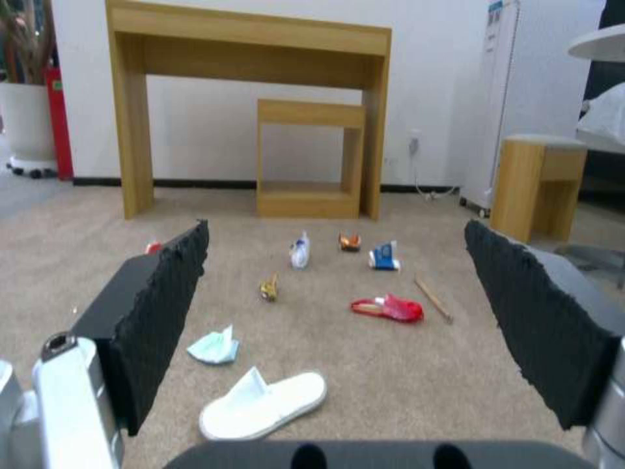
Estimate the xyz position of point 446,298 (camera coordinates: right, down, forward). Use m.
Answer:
(0.463, 0.168, 1.080)

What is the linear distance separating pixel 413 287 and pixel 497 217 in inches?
35.00

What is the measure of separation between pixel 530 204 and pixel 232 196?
1697 mm

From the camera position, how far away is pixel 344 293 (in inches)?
42.09

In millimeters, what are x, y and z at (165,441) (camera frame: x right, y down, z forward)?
(-274, 287, 569)

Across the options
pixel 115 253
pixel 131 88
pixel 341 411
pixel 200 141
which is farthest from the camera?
pixel 200 141

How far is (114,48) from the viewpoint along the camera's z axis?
4.581ft

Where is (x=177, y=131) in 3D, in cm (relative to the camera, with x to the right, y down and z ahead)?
(-92.9, -52.2, 210.3)

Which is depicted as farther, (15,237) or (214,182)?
(214,182)

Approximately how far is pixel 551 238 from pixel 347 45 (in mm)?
1354

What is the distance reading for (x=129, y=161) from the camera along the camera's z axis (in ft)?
5.120

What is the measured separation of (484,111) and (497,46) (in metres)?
0.282

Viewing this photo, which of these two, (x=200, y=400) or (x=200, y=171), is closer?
(x=200, y=400)

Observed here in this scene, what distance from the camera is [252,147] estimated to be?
2.193 metres

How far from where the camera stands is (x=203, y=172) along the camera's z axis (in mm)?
2175

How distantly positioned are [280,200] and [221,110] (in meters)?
0.794

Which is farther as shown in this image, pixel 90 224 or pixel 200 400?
pixel 90 224

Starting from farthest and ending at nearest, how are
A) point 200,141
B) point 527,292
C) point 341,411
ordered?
point 200,141 > point 341,411 > point 527,292

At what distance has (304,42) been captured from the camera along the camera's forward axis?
5.056 ft

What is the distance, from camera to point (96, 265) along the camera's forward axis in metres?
1.125

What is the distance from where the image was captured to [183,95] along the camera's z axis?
6.783 feet

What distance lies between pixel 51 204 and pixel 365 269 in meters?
1.722

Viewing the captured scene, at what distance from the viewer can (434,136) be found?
237.7cm
